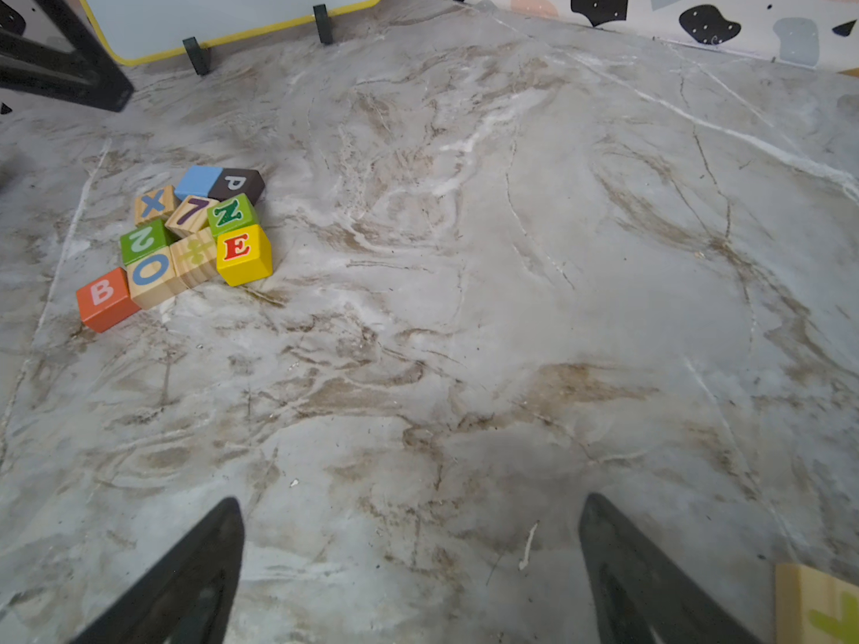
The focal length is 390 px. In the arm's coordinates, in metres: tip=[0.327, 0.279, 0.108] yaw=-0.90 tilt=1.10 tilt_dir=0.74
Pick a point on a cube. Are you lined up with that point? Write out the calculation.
Cube: pixel (245, 264)
Where the gripper would land if lowered straight down: (439, 553)
Error right in the image ≈ -0.116 m
Error up in the image ≈ 0.142 m
Image right, in the arm's axes = (cos(yaw), sin(yaw)) = (cos(-0.90), sin(-0.90)) = (0.622, -0.783)
Image up, in the arm's axes = (-sin(yaw), cos(yaw)) = (0.783, 0.622)
Move = error right * image right + error up * image up = -0.116 * (0.622, -0.783) + 0.142 * (0.783, 0.622) = (0.039, 0.179) m
Target = tip + move = (0.327, 0.279) + (0.039, 0.179) = (0.366, 0.458) m
Distance to move = sqrt(0.039^2 + 0.179^2) = 0.183 m
Lined up (within 0.02 m)? 0.183 >= 0.02, so no
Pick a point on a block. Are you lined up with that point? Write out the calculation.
Block: pixel (106, 305)
Where the gripper would land if lowered straight down: (439, 553)
Error right in the image ≈ -0.204 m
Error up in the image ≈ 0.121 m
Image right, in the arm's axes = (cos(yaw), sin(yaw)) = (cos(-0.90), sin(-0.90)) = (0.622, -0.783)
Image up, in the arm's axes = (-sin(yaw), cos(yaw)) = (0.783, 0.622)
Move = error right * image right + error up * image up = -0.204 * (0.622, -0.783) + 0.121 * (0.783, 0.622) = (-0.032, 0.235) m
Target = tip + move = (0.327, 0.279) + (-0.032, 0.235) = (0.295, 0.514) m
Distance to move = sqrt((-0.032)^2 + 0.235^2) = 0.237 m
Lined up (within 0.02 m)? 0.237 >= 0.02, so no
